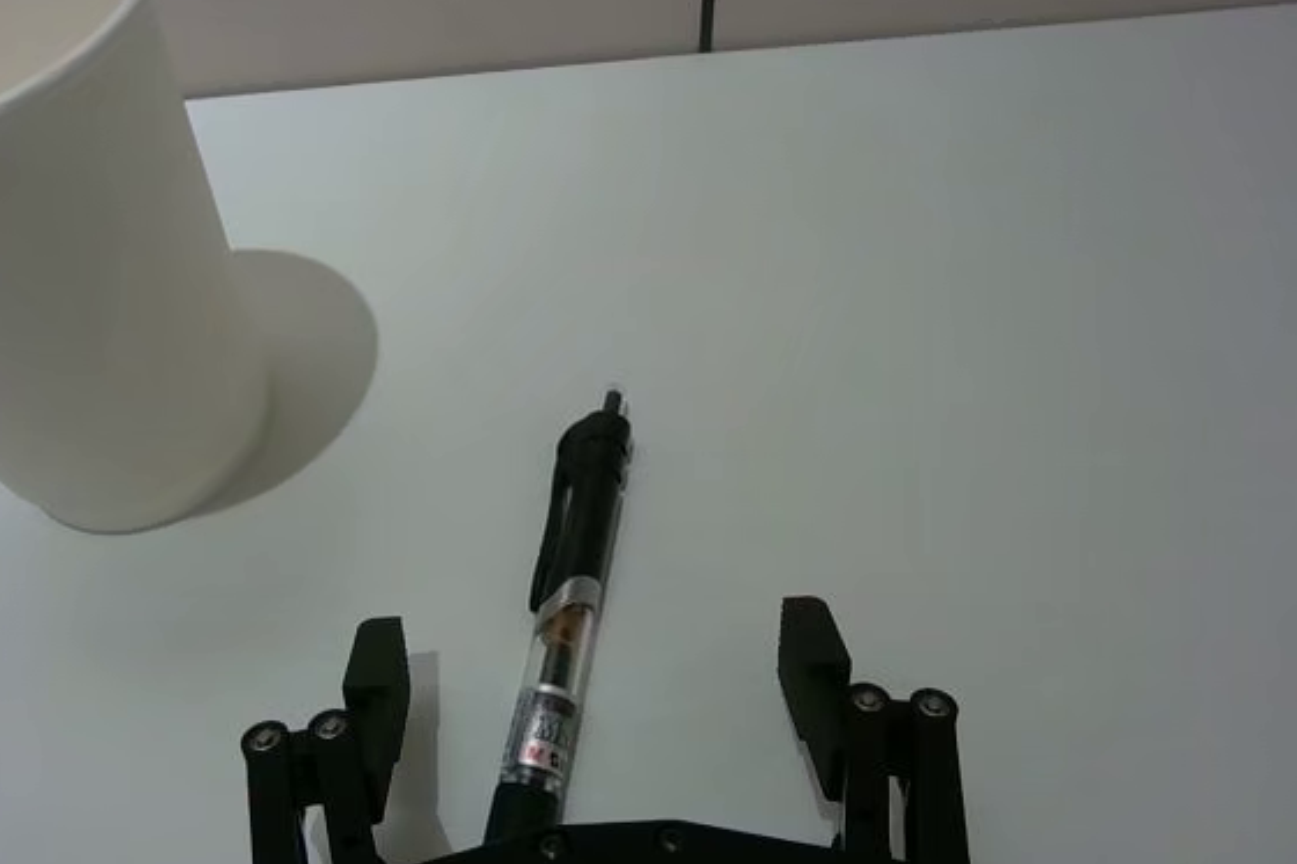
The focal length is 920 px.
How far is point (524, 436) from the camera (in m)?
0.242
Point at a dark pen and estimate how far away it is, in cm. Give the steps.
Location: (589, 476)
Endpoints: (535, 613), (597, 624)
Size in the image = √((597 − 535)² + (624 − 613)²) = 63 px
Real size ≈ 1.4 cm
Depth = focal length × real size / size in the image = 920 × 1.4 / 63 = 20.4 cm
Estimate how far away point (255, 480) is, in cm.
24.2
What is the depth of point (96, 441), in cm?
20.4
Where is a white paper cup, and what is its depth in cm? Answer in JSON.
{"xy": [38, 299], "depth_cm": 17.0}
